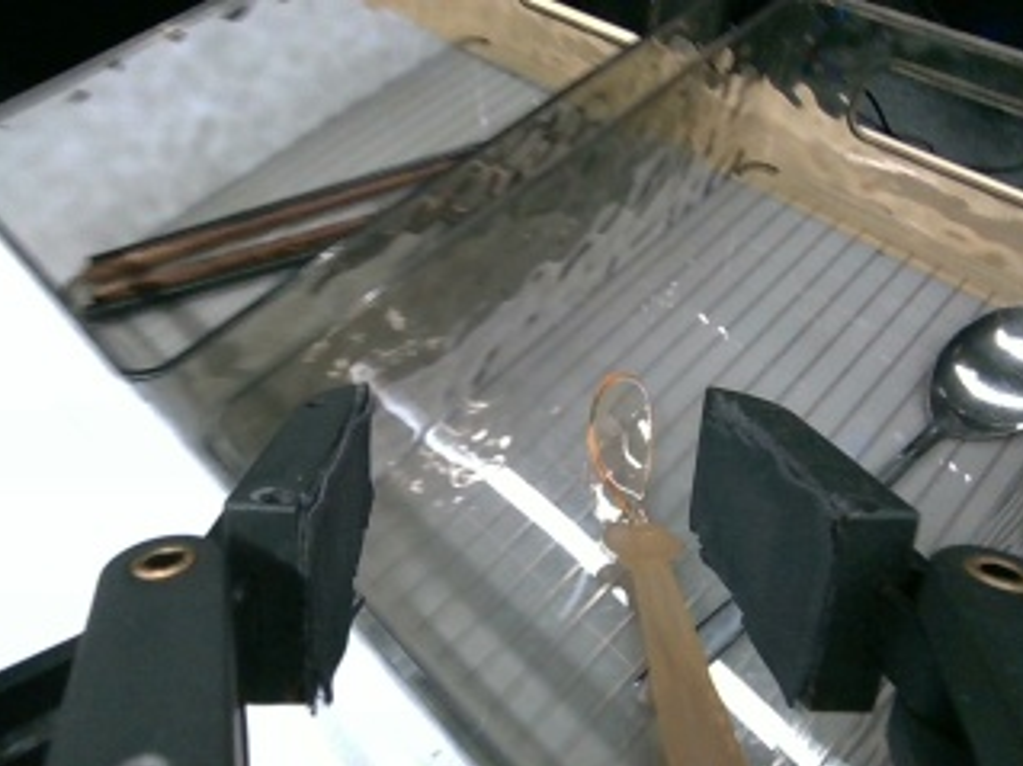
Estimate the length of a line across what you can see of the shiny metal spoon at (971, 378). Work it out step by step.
Physical size ≈ 3.3 cm
Edge pixels: (955, 338), (994, 436)
Size in the image = √((994 - 955)² + (436 - 338)²) = 105 px
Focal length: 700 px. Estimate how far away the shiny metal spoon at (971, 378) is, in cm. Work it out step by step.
Distance from the camera = focal length × physical size / size in the image = 700 × 3.3 / 105 = 22.0 cm
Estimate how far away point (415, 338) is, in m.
0.233
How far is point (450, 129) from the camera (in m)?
0.337
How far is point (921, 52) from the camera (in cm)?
23.6
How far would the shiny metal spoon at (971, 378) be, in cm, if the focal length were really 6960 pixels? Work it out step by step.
Distance from the camera = focal length × physical size / size in the image = 6960 × 3.3 / 105 = 218.7 cm
